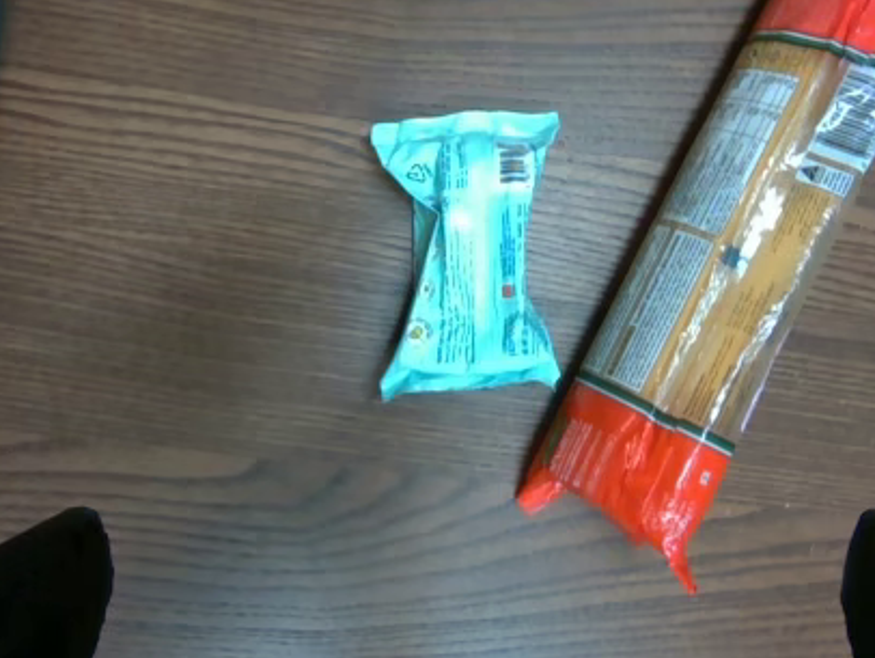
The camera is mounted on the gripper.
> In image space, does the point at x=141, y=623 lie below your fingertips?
Yes.
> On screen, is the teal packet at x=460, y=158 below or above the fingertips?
Above.
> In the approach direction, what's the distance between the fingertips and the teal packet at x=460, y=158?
22.9 centimetres.
